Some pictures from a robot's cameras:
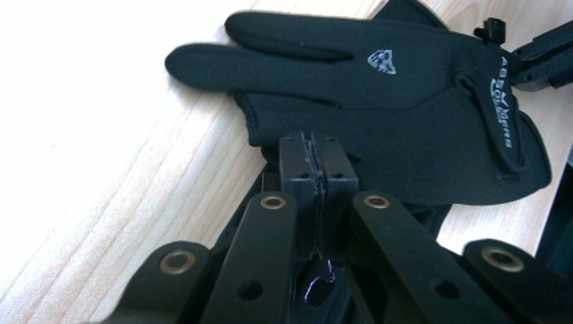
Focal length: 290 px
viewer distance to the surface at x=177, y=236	5 in
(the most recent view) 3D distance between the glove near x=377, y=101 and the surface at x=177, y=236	4 in
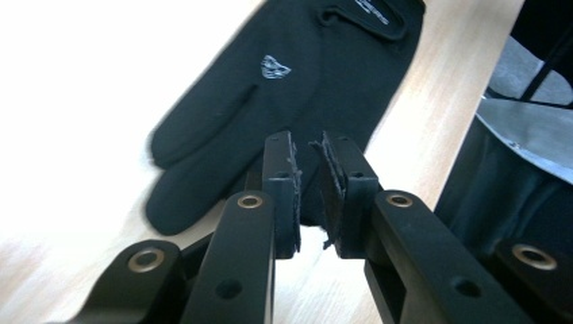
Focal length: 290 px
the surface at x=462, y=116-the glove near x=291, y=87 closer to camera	the glove near x=291, y=87
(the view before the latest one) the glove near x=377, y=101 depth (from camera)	5 in
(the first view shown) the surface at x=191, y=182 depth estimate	5 in
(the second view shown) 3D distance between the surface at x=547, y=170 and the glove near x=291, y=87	8 in
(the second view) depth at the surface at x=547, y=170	9 in
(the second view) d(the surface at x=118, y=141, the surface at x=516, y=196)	11 in
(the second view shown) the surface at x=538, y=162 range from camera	9 in
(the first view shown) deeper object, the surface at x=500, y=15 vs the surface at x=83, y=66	the surface at x=500, y=15
